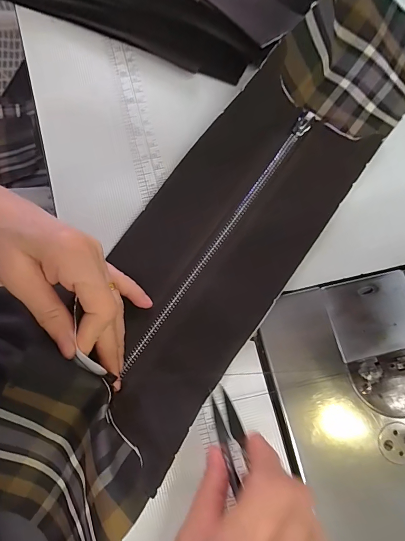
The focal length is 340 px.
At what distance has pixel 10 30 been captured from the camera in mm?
600

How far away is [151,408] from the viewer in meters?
0.209

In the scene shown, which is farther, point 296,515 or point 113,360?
point 113,360

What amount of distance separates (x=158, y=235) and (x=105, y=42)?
0.568 ft

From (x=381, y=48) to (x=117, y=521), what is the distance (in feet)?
1.261

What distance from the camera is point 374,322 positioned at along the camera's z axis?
266 millimetres

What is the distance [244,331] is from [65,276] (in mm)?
129

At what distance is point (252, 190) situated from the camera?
28.1 centimetres

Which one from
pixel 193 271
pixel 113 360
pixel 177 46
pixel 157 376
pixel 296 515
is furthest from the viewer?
pixel 177 46

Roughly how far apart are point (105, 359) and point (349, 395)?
0.171 m

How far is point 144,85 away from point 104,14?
0.066 meters

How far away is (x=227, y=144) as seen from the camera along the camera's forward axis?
0.930ft

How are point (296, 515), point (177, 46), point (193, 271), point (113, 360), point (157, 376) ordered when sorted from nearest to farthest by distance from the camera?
point (296, 515), point (113, 360), point (157, 376), point (193, 271), point (177, 46)

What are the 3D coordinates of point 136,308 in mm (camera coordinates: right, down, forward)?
(-49, 30, 232)

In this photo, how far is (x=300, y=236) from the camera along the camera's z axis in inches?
10.74

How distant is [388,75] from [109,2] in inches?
9.09

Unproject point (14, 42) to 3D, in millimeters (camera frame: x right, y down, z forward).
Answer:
(-326, -378, 592)

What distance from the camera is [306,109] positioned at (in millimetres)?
312

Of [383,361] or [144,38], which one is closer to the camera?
[383,361]

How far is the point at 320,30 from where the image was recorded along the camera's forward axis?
307mm

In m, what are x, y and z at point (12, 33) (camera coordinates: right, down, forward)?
(-0.334, -0.396, 0.600)

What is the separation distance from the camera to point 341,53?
0.324 meters
